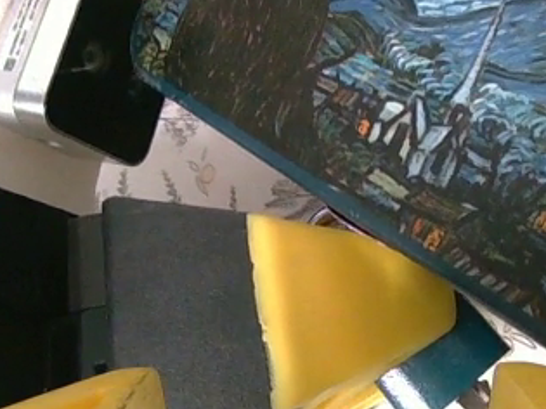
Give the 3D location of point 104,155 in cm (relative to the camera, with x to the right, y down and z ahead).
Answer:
(-4.3, -1.3, 17.7)

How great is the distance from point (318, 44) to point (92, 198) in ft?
0.274

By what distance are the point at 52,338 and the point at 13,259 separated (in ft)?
0.061

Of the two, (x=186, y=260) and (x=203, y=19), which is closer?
(x=186, y=260)

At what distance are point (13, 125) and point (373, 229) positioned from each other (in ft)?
0.311

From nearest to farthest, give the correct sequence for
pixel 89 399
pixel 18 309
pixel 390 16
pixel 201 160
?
pixel 89 399 → pixel 390 16 → pixel 18 309 → pixel 201 160

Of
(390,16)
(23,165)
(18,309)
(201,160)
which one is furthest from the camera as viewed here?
(201,160)

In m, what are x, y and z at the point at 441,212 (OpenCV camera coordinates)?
(0.025, 0.001, 0.102)

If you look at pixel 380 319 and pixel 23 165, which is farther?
pixel 23 165

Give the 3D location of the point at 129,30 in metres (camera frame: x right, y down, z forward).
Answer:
(-0.037, -0.044, 0.172)

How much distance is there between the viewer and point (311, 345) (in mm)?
118

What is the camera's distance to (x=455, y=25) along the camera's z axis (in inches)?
4.08

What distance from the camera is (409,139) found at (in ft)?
0.351

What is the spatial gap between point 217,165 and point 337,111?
5.55 inches

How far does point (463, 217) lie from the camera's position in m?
0.099

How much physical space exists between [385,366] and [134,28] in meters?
0.105

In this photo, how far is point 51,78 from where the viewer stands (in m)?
0.154

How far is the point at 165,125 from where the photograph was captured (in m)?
0.284

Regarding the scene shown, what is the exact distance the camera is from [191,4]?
6.13 inches

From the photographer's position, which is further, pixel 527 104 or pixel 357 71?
pixel 357 71

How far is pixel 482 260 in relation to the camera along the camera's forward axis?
96 mm

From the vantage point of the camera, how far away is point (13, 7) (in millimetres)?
163
